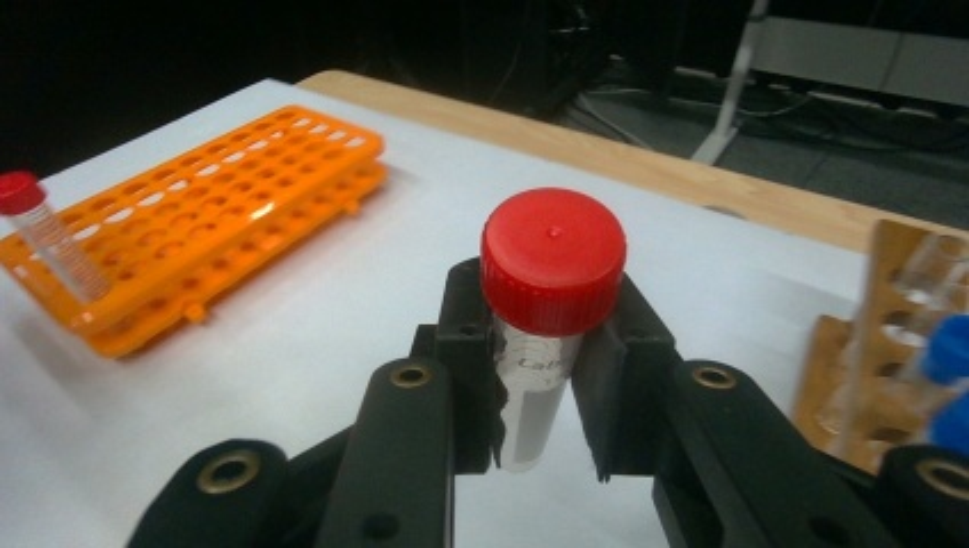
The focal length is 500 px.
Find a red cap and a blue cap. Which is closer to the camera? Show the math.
Red cap: at (554, 238), depth ≈ 6.6 cm
Blue cap: at (947, 352), depth ≈ 14.4 cm
Compare the depths: 6.6 < 14.4
Closer to the camera: red cap
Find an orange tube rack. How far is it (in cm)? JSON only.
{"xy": [190, 224], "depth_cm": 32.3}
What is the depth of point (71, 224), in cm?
32.9
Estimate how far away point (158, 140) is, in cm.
51.1
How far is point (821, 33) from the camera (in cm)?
133.2
